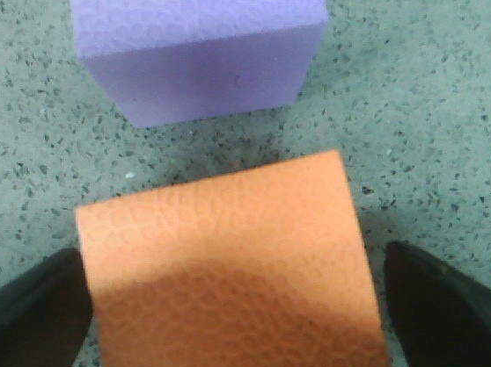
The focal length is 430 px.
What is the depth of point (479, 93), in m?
0.16
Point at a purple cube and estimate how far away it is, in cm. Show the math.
Pixel: (179, 53)
Endpoints: (78, 56), (312, 56)
Size in pixels = 312 - 78 = 234 px
Real size ~ 6.0 cm
Distance from the camera = focal length * real size / size in pixels = 430 * 6.0 / 234 = 11.0 cm
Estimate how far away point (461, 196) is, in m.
0.15
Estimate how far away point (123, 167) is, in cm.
15.7
